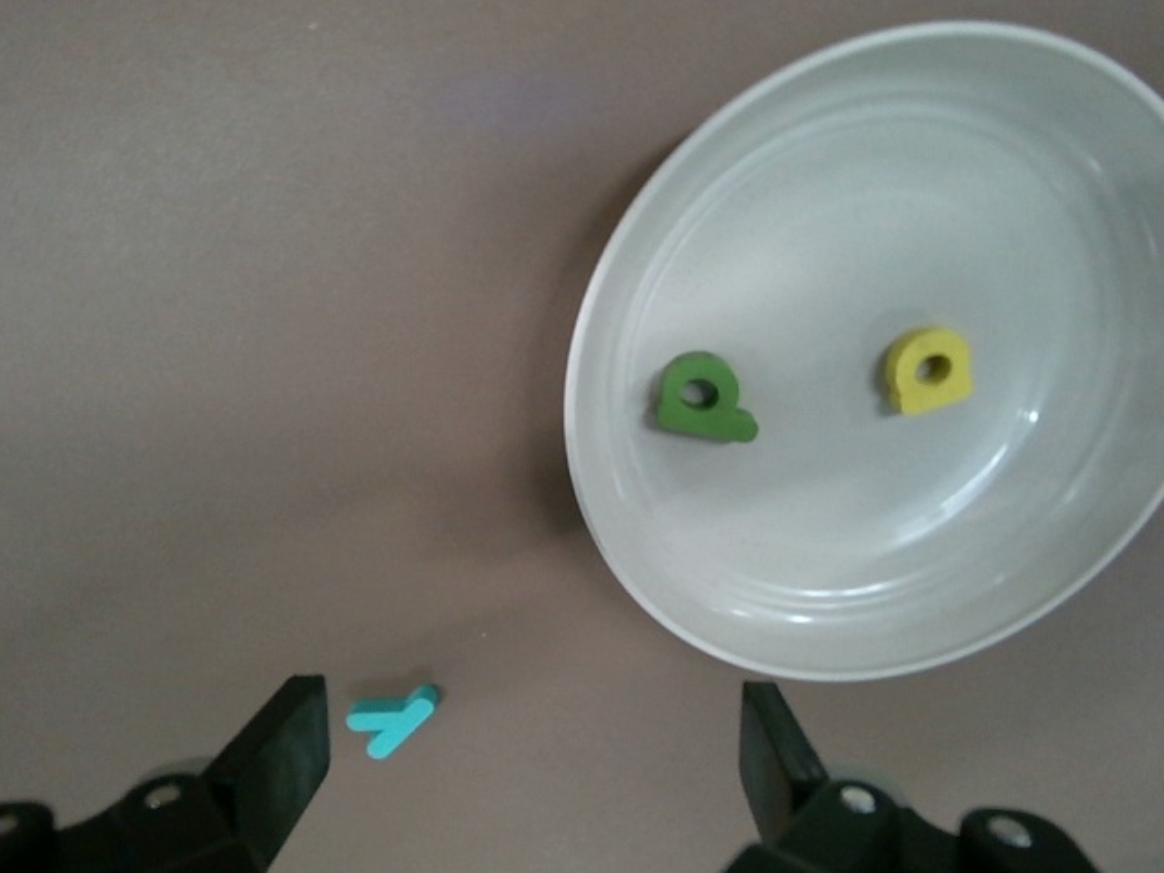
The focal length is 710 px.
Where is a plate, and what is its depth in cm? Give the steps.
Location: (959, 173)
Edges: (864, 37), (864, 677)
Size in the image = 677 - 37 = 640 px
Physical size ≈ 19.6 cm
Depth = focal length * physical size / size in the image = 710 * 19.6 / 640 = 21.7 cm
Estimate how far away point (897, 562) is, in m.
0.248
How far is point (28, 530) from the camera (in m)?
0.228
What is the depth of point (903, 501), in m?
0.242
